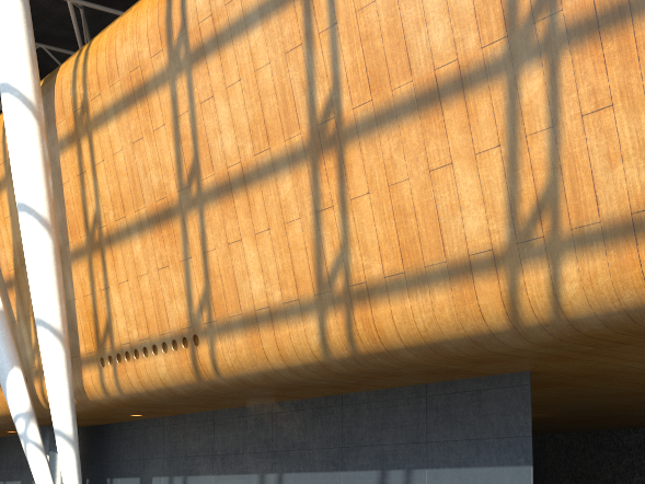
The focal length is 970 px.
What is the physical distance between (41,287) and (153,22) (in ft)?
14.7

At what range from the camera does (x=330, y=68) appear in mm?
10212

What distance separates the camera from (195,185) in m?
12.3

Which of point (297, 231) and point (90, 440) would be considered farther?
point (90, 440)

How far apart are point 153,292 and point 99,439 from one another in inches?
253

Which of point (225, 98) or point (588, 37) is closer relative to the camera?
point (588, 37)

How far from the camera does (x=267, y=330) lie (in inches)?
448

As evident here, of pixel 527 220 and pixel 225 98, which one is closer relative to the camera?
pixel 527 220

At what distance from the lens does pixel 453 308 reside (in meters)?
9.14

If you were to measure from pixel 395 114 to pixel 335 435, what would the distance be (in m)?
5.19

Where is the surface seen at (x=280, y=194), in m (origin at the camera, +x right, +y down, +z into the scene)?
(-0.46, -0.52, 10.99)

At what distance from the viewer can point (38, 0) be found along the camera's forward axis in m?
33.2

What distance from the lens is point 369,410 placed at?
12543 mm

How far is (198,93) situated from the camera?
1202 centimetres

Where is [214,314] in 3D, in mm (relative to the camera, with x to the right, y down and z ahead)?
(-1370, 921, 12209)

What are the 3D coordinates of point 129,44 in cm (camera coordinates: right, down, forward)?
(-251, -254, 1315)

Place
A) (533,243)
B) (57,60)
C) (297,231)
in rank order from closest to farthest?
(533,243)
(297,231)
(57,60)

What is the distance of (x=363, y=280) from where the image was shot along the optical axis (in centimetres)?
1007

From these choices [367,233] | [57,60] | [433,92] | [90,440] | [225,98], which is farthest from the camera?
[57,60]

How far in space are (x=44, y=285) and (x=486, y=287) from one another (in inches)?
321

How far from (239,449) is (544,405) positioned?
4.76 meters

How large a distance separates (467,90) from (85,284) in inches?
311

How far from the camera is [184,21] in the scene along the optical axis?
39.8 feet
